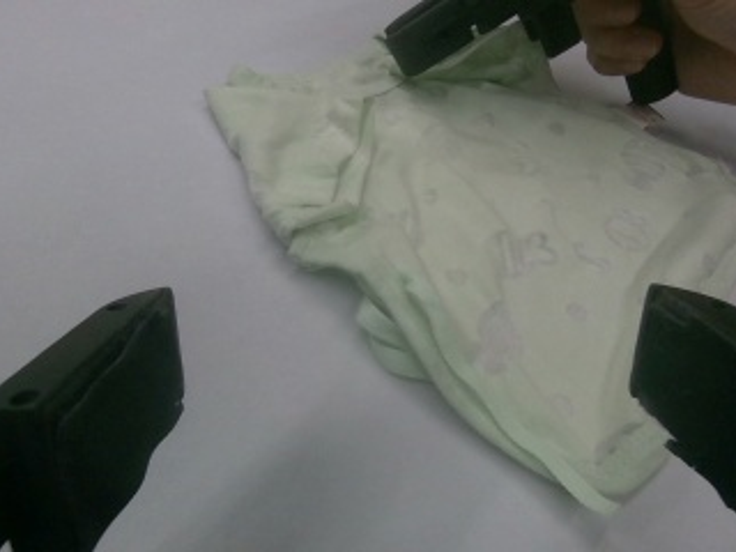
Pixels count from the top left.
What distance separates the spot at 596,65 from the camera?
Estimated at 0.264 meters.
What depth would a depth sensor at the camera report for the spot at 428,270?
0.183 meters or so.
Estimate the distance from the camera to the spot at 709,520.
0.143 meters.
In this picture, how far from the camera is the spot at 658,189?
0.246 meters.
